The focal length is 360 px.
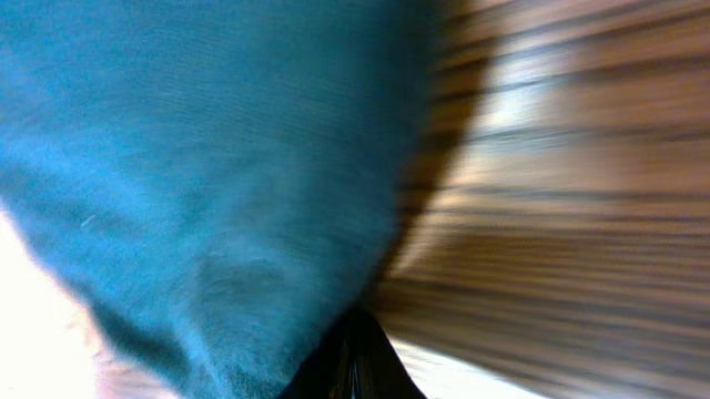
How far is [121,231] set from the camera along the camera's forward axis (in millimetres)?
158

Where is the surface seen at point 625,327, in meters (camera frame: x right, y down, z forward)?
(0.050, 0.024, 0.065)

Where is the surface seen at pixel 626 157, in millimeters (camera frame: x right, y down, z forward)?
(44, -6, 57)

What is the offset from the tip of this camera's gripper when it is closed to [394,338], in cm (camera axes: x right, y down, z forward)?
(1.2, 0.4, 0.3)

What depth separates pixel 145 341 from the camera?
0.176 meters

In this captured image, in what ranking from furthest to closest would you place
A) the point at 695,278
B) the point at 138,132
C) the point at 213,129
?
the point at 138,132, the point at 213,129, the point at 695,278

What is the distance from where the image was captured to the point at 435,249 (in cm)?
8.2

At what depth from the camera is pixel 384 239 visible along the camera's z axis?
0.090m

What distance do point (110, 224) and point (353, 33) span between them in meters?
0.147

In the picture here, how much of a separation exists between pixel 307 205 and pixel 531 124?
56mm

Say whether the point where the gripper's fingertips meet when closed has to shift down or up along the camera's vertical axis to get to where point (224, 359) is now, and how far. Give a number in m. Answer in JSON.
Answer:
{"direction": "down", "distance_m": 0.025}

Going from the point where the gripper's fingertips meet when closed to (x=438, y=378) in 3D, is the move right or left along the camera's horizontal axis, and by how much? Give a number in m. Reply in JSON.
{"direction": "right", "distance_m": 0.023}

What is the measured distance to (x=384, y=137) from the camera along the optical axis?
0.081 metres

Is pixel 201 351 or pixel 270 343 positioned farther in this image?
pixel 201 351

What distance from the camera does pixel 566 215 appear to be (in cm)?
6.5

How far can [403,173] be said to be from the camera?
81 millimetres

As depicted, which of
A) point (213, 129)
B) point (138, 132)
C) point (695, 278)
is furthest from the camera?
point (138, 132)

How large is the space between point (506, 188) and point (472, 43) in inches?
1.09

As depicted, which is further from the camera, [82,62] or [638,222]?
[82,62]

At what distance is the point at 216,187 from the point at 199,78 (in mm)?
33

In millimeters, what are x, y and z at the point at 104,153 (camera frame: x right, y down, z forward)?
(-101, -18, 146)

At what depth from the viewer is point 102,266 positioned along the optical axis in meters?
0.179

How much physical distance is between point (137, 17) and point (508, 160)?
4.58 inches

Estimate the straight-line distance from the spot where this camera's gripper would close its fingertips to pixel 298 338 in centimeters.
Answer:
2.1

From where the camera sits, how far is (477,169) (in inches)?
2.81

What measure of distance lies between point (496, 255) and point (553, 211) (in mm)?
15

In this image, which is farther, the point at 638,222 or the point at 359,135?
the point at 359,135
